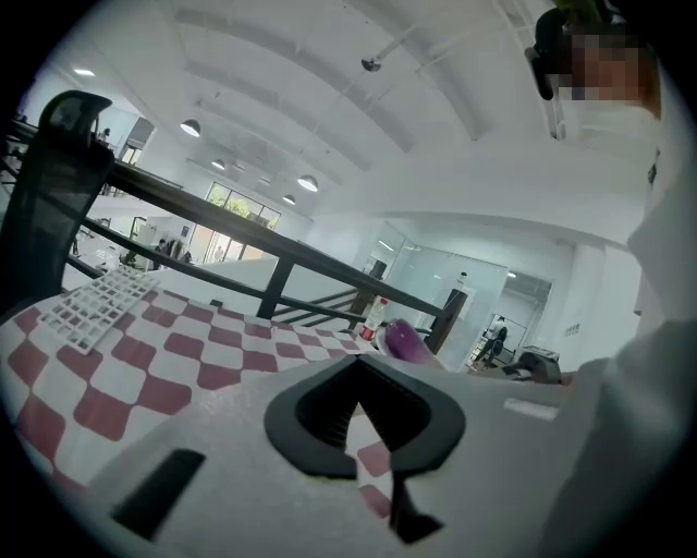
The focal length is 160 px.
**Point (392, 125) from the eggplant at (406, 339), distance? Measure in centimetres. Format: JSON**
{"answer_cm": 392.6}

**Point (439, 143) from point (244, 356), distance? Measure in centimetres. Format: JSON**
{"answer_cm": 393.3}

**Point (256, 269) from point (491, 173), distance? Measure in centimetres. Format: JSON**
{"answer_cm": 315.6}

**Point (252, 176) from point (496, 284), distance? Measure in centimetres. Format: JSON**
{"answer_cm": 796.2}

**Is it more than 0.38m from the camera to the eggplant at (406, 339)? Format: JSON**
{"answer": false}

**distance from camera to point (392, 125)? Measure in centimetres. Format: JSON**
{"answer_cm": 253.1}

